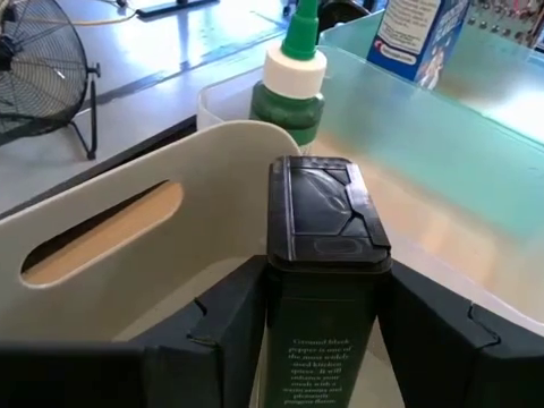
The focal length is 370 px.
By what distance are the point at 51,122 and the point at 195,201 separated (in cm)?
152.2

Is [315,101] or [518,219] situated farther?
[518,219]

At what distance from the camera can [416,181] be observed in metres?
0.256

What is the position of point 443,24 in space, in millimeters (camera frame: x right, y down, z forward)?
(117, -122, 244)

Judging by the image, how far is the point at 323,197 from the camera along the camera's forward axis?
108mm

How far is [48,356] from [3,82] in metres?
1.631

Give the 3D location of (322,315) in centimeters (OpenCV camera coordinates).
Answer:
(1.3, 2.8, 9.1)

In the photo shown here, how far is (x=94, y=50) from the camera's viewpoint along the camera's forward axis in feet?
6.778

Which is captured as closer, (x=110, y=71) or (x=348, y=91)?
(x=348, y=91)

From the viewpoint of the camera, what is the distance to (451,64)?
14.57 inches

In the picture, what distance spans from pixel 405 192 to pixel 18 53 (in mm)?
1477

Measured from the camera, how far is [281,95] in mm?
164

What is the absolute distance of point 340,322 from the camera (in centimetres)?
9.2

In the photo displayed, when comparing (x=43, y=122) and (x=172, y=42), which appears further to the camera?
(x=172, y=42)

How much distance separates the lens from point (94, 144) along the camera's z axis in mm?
1445

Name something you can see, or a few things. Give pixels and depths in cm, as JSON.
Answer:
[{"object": "green bottle", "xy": [290, 84], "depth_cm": 16.0}, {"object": "black-capped spice tin", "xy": [326, 243], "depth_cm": 9.3}]

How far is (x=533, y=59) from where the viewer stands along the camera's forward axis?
32.9cm

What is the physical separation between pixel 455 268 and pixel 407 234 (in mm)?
34
